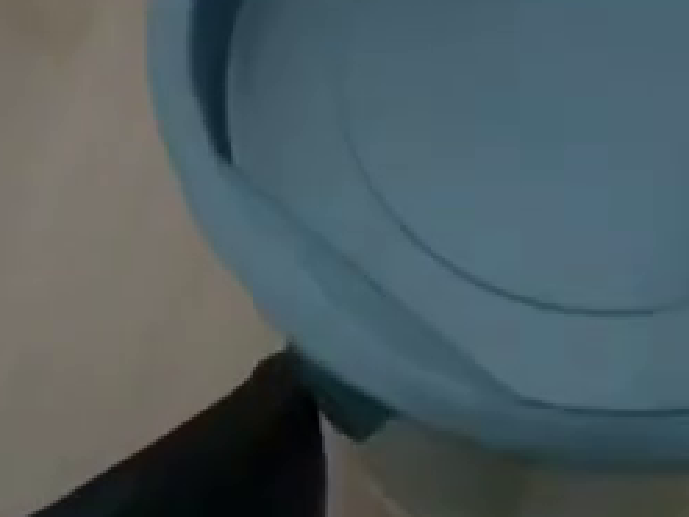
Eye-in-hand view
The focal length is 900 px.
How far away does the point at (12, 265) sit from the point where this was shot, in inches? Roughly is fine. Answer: Around 6 inches
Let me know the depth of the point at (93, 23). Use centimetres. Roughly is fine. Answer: Around 17 centimetres
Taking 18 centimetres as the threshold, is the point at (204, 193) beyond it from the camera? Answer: No
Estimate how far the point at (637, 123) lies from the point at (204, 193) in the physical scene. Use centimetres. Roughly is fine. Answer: Around 4 centimetres
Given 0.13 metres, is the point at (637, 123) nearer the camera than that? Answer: Yes
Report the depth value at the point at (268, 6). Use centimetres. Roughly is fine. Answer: Around 9 centimetres
